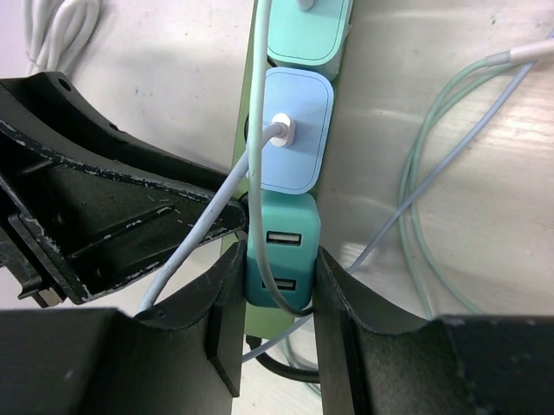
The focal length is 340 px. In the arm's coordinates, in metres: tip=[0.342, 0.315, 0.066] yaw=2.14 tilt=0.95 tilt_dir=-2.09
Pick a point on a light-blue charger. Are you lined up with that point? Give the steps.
Light-blue charger: pixel (299, 94)
Where the gripper would land if it went straight down: (280, 253)
Offset right in the image ≈ 0.018 m
Offset up in the image ≈ 0.062 m
Image right, in the arm's axes = (cos(yaw), sin(yaw)) = (cos(2.14), sin(2.14)) = (-0.539, 0.842)
Image up, in the arm's axes = (-sin(yaw), cos(yaw)) = (-0.842, -0.539)
Move = offset right * image right + offset up * image up = 0.018 * (-0.539, 0.842) + 0.062 * (-0.842, -0.539) = (-0.062, -0.018) m
Target = tip + move = (0.342, 0.315) + (-0.062, -0.018) = (0.280, 0.297) m
Length of the move = sqrt((-0.062)^2 + (-0.018)^2) = 0.065 m
Lined up (within 0.02 m)? 0.065 >= 0.02, so no
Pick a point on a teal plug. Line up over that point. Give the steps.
Teal plug: pixel (291, 216)
Where the gripper would land if it went straight down: (280, 253)
Offset right in the image ≈ 0.016 m
Offset up in the image ≈ 0.018 m
Image right, in the arm's axes = (cos(yaw), sin(yaw)) = (cos(2.14), sin(2.14)) = (-0.539, 0.842)
Image up, in the arm's axes = (-sin(yaw), cos(yaw)) = (-0.842, -0.539)
Move = offset right * image right + offset up * image up = 0.016 * (-0.539, 0.842) + 0.018 * (-0.842, -0.539) = (-0.024, 0.004) m
Target = tip + move = (0.342, 0.315) + (-0.024, 0.004) = (0.318, 0.319) m
Length of the move = sqrt((-0.024)^2 + 0.004^2) = 0.024 m
Lined up already (within 0.02 m)? 0.024 >= 0.02, so no
